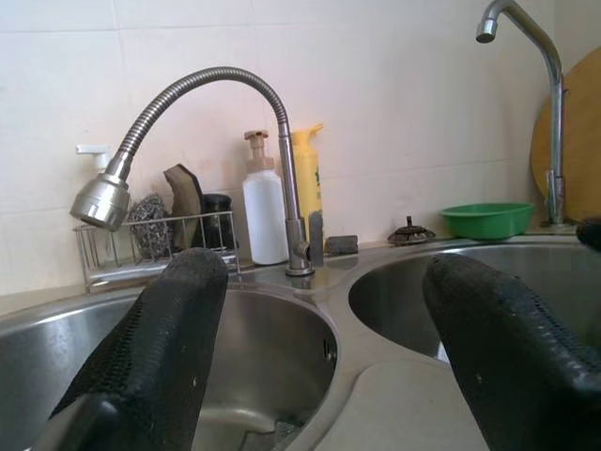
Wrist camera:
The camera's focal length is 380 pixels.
Input: Which of the point at (455, 200) or the point at (310, 38) is the shorter distance from the camera?
Output: point at (310, 38)
Input: The point at (70, 228) vs the point at (550, 315), which is nearer the lens?
Output: point at (550, 315)
Input: Looking at this photo, what's the depth of the point at (17, 279)? Measure in centimeters.
Output: 53.4
Input: What distance separates the point at (329, 144) from the camera? Measure in centimeters.
Output: 61.1
